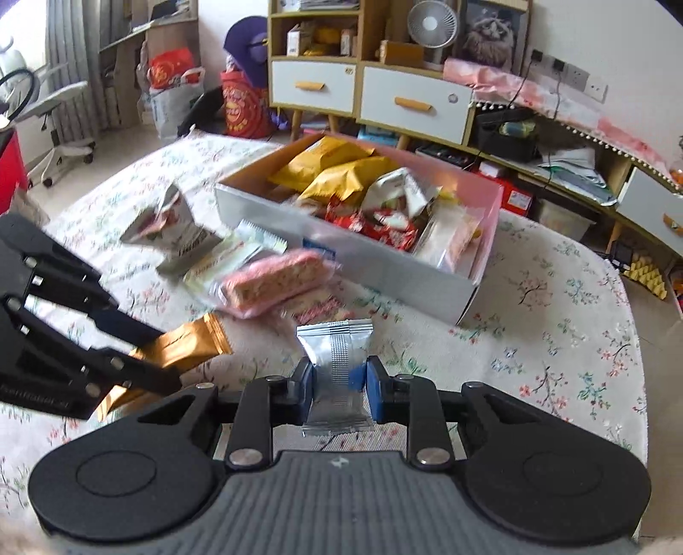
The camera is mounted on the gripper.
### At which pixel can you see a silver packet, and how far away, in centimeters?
[335, 354], 13.1 cm

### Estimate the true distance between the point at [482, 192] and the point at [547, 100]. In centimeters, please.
71.8

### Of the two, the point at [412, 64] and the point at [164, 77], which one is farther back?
point at [164, 77]

